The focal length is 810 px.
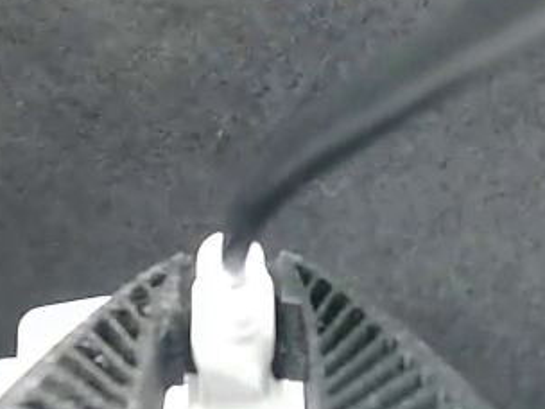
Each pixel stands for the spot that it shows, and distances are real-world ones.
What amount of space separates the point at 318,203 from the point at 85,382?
0.072 m

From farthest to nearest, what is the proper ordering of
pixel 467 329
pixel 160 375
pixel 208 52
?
pixel 208 52, pixel 467 329, pixel 160 375

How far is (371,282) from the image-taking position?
0.156 metres

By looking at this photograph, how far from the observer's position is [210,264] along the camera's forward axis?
0.416ft

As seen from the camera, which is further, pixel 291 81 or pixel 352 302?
pixel 291 81

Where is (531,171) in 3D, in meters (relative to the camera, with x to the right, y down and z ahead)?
(0.050, -0.006, 0.157)

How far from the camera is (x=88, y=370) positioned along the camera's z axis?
10.3cm

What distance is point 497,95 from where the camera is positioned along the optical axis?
16.2 cm

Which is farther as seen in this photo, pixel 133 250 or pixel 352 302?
pixel 133 250

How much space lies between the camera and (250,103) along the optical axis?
0.554 feet

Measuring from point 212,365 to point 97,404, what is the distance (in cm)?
2.8

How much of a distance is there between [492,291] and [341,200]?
0.110 ft

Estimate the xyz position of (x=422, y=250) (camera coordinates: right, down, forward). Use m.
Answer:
(0.029, 0.009, 0.156)

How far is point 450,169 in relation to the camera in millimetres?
160

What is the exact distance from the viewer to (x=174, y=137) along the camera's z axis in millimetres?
169

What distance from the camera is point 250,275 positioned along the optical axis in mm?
124

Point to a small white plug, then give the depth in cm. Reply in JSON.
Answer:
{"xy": [233, 361], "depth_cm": 12.2}

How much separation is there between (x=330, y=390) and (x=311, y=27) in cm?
9.2
